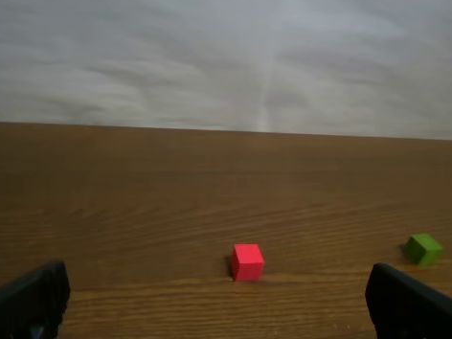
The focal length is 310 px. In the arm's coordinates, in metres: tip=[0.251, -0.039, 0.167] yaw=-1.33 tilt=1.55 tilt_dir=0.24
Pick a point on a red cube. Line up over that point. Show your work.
Red cube: pixel (246, 261)
Going straight down, the gripper lands: below the picture
Error right in the picture ≈ 0.044 m
Error up in the picture ≈ 0.165 m
Picture right, in the arm's axes = (cos(yaw), sin(yaw)) = (cos(-1.33), sin(-1.33)) = (0.238, -0.971)
Picture up, in the arm's axes = (-sin(yaw), cos(yaw)) = (0.971, 0.238)
Move = error right × picture right + error up × picture up = 0.044 × (0.238, -0.971) + 0.165 × (0.971, 0.238) = (0.171, -0.003) m
Goal = tip + move = (0.251, -0.039) + (0.171, -0.003) = (0.422, -0.042) m
Length of the move = √(0.171² + (-0.003)²) = 0.171 m
Lined up before moving (within 0.02 m)? 0.171 ≥ 0.02, so no
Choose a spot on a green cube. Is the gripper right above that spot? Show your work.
Green cube: pixel (423, 249)
Going straight down, the gripper lands: below the picture
Error right in the picture ≈ 0.261 m
Error up in the picture ≈ 0.226 m
Picture right, in the arm's axes = (cos(yaw), sin(yaw)) = (cos(-1.33), sin(-1.33)) = (0.238, -0.971)
Picture up, in the arm's axes = (-sin(yaw), cos(yaw)) = (0.971, 0.238)
Move = error right × picture right + error up × picture up = 0.261 × (0.238, -0.971) + 0.226 × (0.971, 0.238) = (0.282, -0.200) m
Goal = tip + move = (0.251, -0.039) + (0.282, -0.200) = (0.533, -0.239) m
Length of the move = √(0.282² + (-0.200)²) = 0.346 m
Lined up (within 0.02 m)? 0.346 ≥ 0.02, so no
